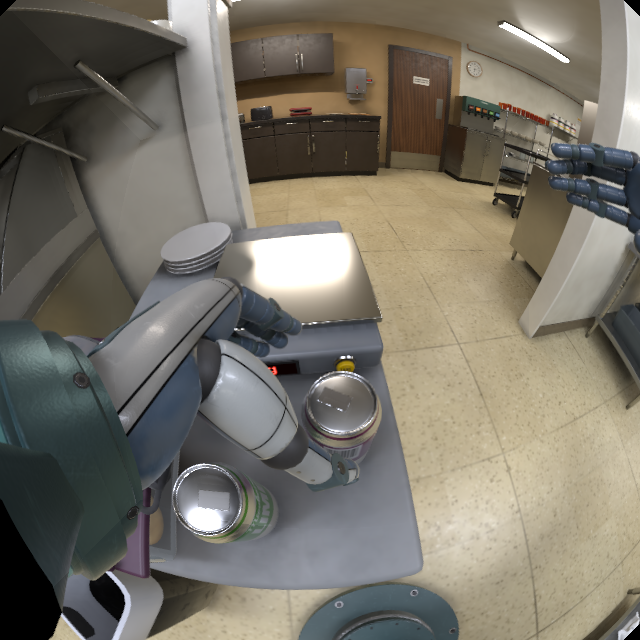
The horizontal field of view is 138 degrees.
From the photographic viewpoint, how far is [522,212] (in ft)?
5.043

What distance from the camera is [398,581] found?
559 mm

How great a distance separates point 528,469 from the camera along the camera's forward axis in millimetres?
760

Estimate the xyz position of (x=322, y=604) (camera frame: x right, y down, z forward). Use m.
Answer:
(0.008, 0.937, 0.513)

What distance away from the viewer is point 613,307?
1.158 m

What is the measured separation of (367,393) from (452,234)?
2.364 m

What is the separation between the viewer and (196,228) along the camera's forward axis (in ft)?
2.011

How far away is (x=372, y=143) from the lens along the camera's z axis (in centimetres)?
295.0

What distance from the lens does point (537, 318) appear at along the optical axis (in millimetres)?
1161

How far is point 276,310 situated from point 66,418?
13.9 cm

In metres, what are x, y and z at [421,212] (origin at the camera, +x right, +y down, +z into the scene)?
(1.033, -1.094, 2.421)

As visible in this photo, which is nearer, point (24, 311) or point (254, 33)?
point (24, 311)

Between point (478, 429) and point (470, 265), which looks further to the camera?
point (470, 265)

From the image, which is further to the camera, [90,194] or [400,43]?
[400,43]

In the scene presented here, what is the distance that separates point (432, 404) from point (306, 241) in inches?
36.30

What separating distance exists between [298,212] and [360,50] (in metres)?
2.843

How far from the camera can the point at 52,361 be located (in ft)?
0.100

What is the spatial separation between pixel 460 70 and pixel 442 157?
163.7 cm

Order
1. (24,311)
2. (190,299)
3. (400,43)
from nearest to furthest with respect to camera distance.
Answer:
(190,299)
(24,311)
(400,43)

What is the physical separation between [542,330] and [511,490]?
0.973 m

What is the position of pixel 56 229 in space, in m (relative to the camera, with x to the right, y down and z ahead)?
(-0.686, -0.236, 0.419)

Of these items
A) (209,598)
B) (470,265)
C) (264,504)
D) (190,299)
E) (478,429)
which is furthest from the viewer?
(470,265)

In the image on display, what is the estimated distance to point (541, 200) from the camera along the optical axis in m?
1.300
